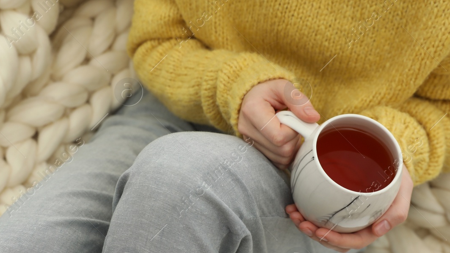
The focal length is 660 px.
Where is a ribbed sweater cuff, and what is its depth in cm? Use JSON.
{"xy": [238, 87], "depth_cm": 66.1}
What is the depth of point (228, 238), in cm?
60.4
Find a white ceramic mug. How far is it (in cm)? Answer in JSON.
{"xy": [329, 192], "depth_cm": 54.7}
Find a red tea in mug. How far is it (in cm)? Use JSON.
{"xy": [355, 159], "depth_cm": 59.8}
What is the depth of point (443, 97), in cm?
68.7
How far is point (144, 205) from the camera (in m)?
0.578
